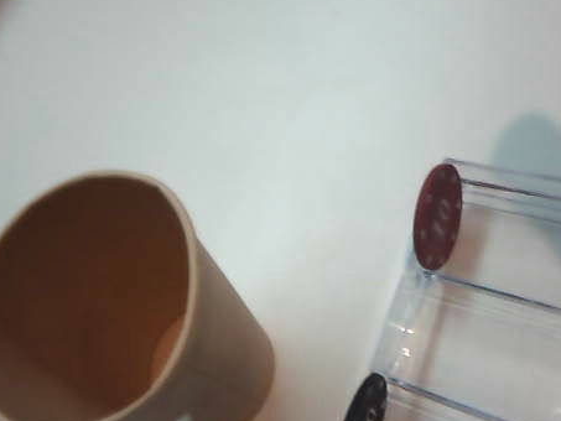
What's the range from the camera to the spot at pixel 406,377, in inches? ~8.0 in
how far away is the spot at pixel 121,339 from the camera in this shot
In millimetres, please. ~214 mm
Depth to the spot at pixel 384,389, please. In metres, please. ~0.187 m
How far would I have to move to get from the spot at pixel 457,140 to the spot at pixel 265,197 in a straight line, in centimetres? ~8.6 cm
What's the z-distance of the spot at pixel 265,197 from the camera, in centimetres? ~25.8 cm
